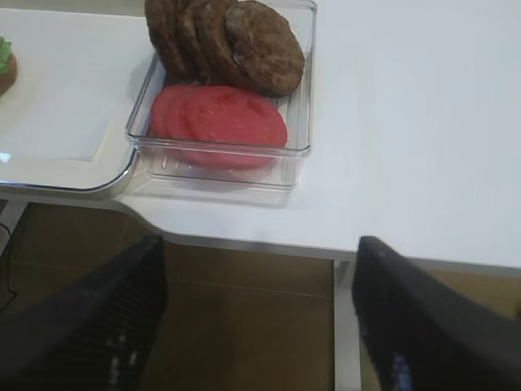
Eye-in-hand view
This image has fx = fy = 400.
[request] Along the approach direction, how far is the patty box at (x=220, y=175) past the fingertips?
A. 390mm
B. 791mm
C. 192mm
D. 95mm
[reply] C
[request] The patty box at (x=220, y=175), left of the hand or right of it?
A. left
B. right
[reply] A
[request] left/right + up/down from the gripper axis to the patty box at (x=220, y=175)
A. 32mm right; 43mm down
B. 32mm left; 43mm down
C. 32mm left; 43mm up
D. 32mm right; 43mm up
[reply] B
